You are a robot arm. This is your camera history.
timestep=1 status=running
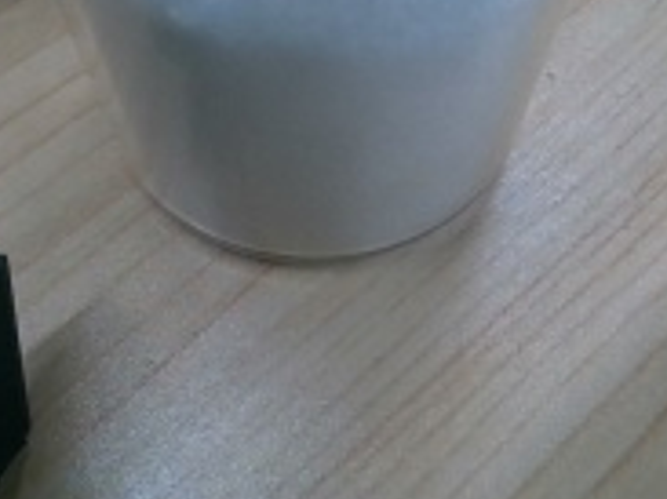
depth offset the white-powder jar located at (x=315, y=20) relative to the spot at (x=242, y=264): -0.05 metres
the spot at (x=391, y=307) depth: 0.14 metres
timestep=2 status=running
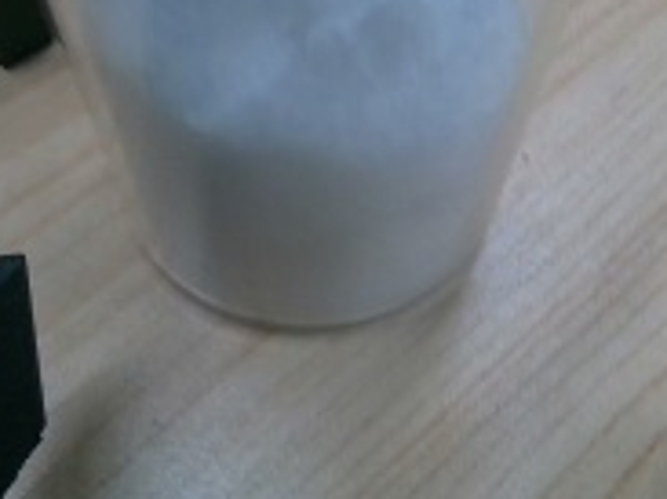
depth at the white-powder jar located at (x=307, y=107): 0.09 metres
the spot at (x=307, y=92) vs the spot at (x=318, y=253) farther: The spot at (x=318, y=253)
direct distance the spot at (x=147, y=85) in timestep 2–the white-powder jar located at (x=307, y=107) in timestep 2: 0.02 metres
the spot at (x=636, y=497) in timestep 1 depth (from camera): 0.12 metres
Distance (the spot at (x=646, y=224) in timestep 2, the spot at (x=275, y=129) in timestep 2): 0.09 metres
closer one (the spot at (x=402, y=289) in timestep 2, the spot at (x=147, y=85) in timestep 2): The spot at (x=147, y=85) in timestep 2
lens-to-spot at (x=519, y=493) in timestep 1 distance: 0.12 metres
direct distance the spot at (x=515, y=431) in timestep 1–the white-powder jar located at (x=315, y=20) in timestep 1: 0.08 metres
